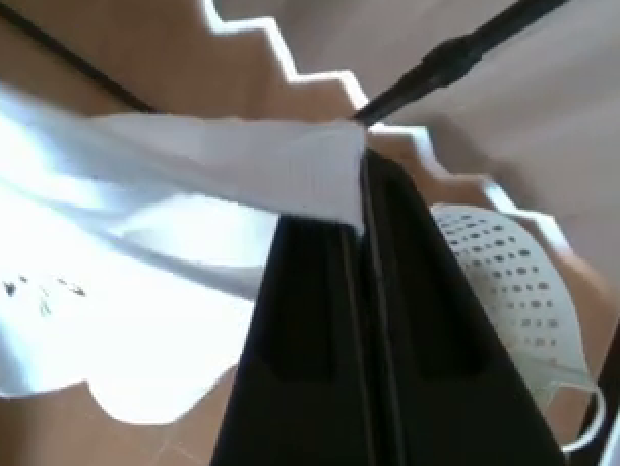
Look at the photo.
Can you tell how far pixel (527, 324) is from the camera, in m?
approximately 1.274 m
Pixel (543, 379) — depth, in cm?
approximately 120.3 cm
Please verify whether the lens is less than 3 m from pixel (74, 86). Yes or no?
yes
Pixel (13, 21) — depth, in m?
approximately 1.191 m
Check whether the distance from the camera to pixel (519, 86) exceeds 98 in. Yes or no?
no
